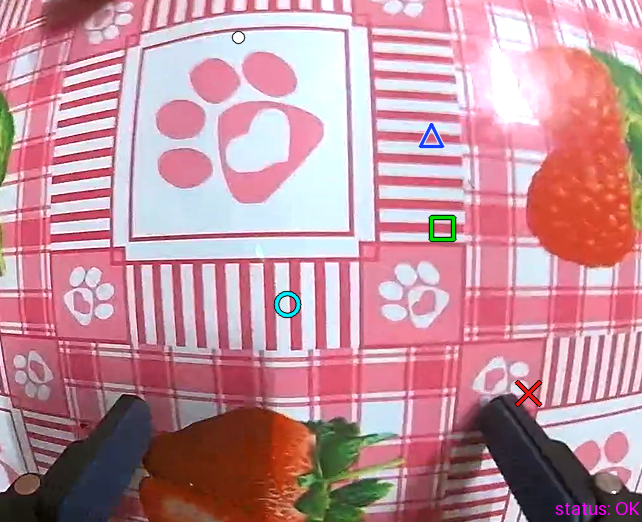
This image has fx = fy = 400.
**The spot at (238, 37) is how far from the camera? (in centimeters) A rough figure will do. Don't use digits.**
ten centimetres

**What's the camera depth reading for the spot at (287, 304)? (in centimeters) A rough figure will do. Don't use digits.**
eleven centimetres

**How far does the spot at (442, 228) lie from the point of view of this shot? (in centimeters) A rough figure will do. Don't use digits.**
eleven centimetres

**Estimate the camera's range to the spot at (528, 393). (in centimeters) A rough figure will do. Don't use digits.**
eleven centimetres

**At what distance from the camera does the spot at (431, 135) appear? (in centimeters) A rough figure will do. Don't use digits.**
eleven centimetres

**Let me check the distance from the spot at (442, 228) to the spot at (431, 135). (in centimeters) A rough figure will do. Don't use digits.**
three centimetres

